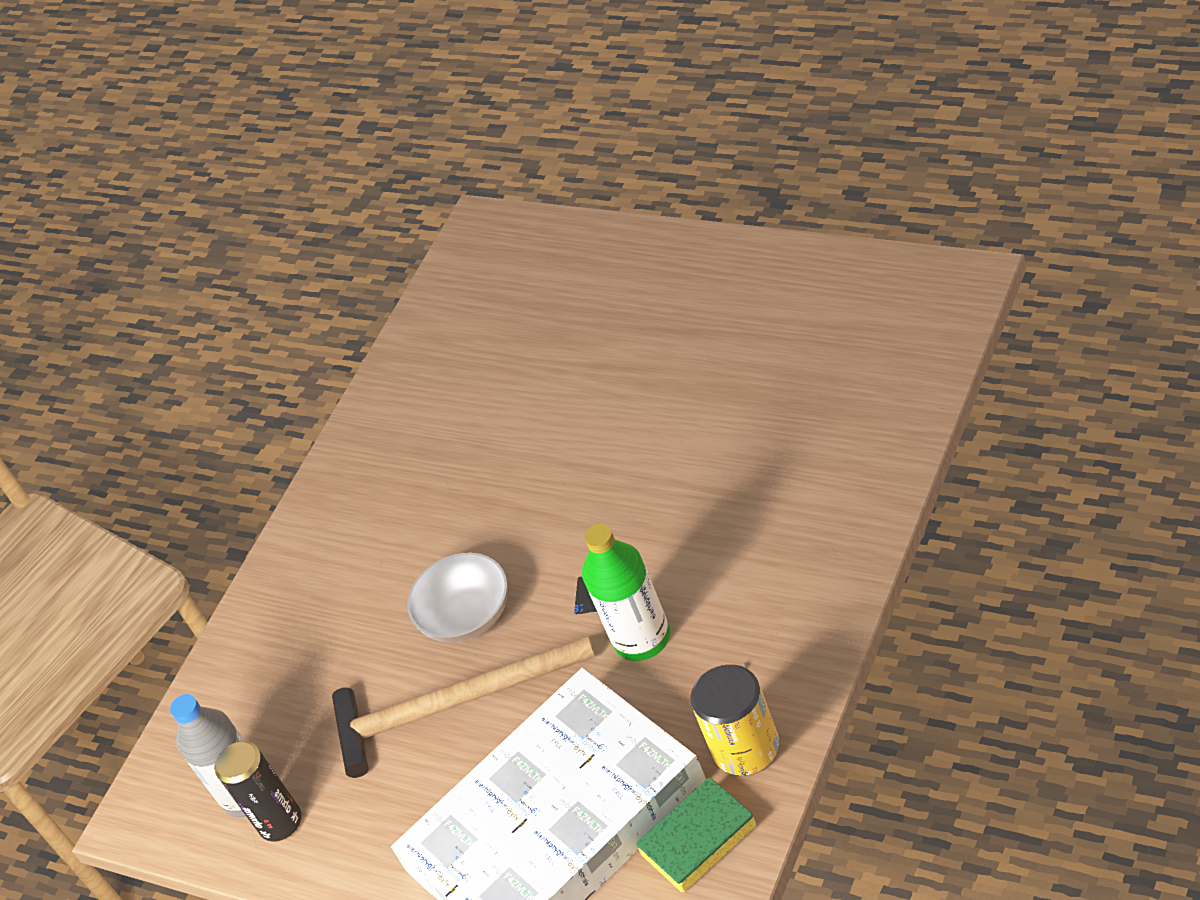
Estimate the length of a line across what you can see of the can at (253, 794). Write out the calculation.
Physical size ≈ 5.2 cm
Edges: (238, 805), (278, 777)
Apparent size = √((278 − 238)² + (805 − 777)²) = 49 px
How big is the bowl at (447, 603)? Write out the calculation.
Physical size ≈ 12.2 cm
Edges: (412, 621), (505, 575)
Apparent size = √((505 − 412)² + (621 − 575)²) = 104 px
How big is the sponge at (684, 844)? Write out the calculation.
Physical size ≈ 10.9 cm
Edges: (658, 869), (734, 799)
Apparent size = √((734 − 658)² + (869 − 799)²) = 103 px
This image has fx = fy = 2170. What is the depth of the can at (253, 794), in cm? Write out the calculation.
Distance = focal length × physical size / apparent size = 2170 × 5.2 / 49 = 230.3 cm
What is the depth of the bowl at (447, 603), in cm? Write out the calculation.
Distance = focal length × physical size / apparent size = 2170 × 12.2 / 104 = 254.6 cm
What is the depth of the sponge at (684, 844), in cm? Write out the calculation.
Distance = focal length × physical size / apparent size = 2170 × 10.9 / 103 = 229.6 cm
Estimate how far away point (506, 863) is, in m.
2.26
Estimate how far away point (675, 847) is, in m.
2.25
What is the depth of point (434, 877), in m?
2.27
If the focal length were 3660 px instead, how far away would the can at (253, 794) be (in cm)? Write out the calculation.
Distance = focal length × physical size / apparent size = 3660 × 5.2 / 49 = 388.4 cm
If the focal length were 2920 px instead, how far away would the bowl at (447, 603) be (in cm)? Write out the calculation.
Distance = focal length × physical size / apparent size = 2920 × 12.2 / 104 = 342.5 cm
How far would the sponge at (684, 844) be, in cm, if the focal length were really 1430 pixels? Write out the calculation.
Distance = focal length × physical size / apparent size = 1430 × 10.9 / 103 = 151.3 cm
